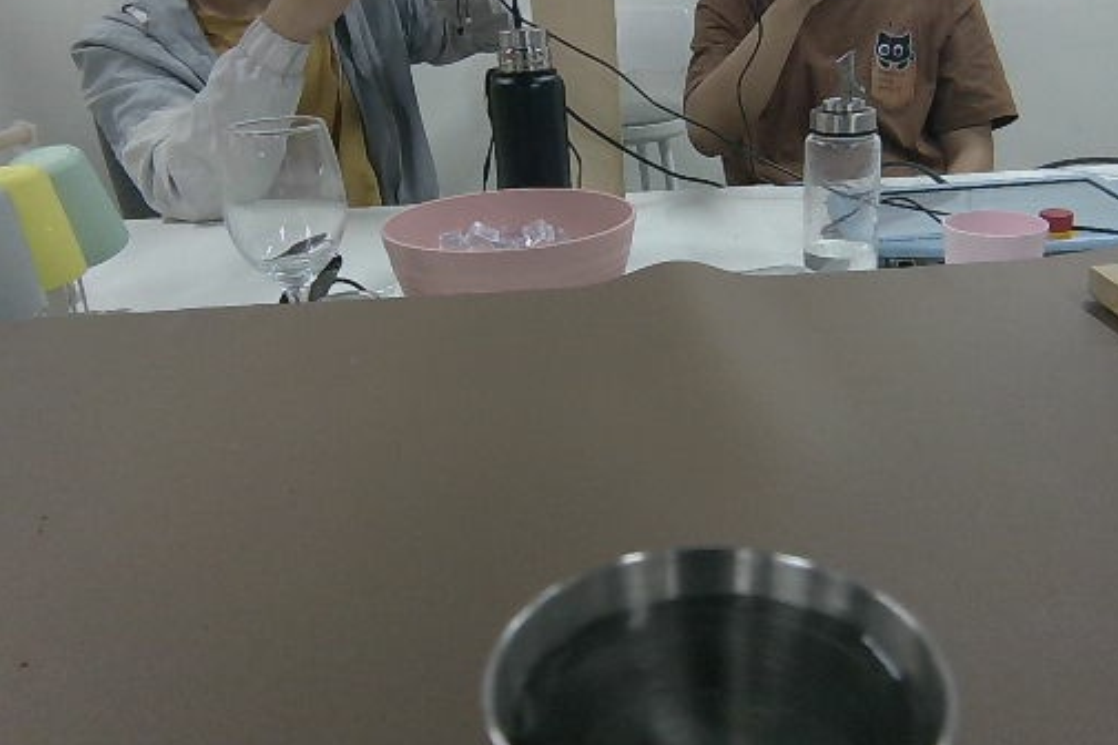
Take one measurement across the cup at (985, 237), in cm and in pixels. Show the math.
Actual span ≈ 7.2 cm
Edges: (943, 237), (1045, 237)
Span in pixels = 1045 - 943 = 102 px
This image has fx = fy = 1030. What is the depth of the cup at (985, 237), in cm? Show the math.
Distance = focal length · actual span / span in pixels = 1030 · 7.2 / 102 = 72.7 cm
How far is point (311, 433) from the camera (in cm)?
42.9
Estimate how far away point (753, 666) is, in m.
0.278
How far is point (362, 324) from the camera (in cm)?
55.6
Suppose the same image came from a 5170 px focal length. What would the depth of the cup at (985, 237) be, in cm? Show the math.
Distance = focal length · actual span / span in pixels = 5170 · 7.2 / 102 = 364.9 cm
